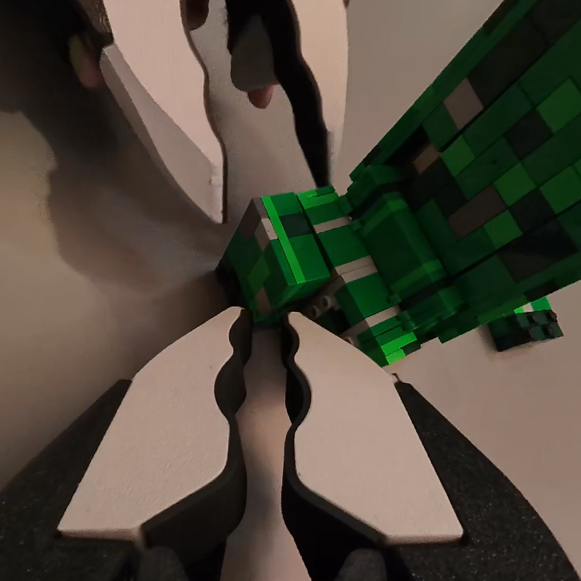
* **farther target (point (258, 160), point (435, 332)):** Point (258, 160).
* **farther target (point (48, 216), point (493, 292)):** Point (48, 216).
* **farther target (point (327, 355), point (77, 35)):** Point (77, 35).
